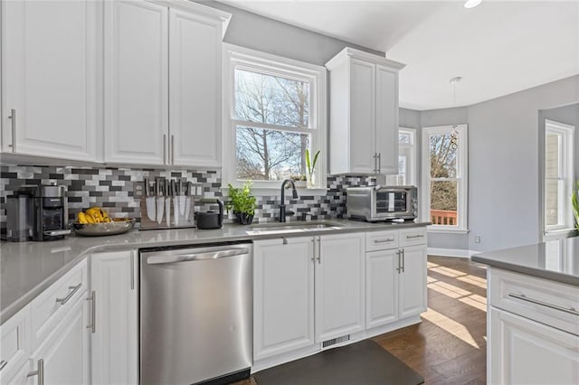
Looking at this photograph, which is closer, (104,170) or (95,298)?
(95,298)

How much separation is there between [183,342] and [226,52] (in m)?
2.29

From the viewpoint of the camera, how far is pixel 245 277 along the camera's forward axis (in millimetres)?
1883

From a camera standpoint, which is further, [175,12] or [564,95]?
[564,95]

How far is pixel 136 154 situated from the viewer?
1930 mm

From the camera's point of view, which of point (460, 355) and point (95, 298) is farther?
point (460, 355)

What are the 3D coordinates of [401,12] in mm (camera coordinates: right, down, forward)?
(1062, -1715, 2740)

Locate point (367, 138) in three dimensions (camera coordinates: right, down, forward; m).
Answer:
(0.79, -0.54, 2.92)

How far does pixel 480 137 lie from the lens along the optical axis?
16.9ft

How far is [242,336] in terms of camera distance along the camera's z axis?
1881mm

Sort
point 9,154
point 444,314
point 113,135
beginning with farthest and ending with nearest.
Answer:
point 444,314, point 113,135, point 9,154

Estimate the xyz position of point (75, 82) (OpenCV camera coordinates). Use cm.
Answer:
(-122, -62, 164)

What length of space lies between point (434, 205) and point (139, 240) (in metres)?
5.33

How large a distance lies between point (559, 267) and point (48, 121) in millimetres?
2368

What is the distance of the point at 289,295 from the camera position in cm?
204

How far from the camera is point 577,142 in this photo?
5160mm

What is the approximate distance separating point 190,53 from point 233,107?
2.13 ft

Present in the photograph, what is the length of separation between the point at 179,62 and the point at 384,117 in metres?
2.02

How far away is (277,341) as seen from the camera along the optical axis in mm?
2010

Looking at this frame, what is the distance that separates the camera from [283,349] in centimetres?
203

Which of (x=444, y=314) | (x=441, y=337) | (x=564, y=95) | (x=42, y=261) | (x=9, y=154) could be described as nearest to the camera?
(x=42, y=261)

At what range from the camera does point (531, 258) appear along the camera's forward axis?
4.02 feet

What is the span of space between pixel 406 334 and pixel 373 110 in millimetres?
2114
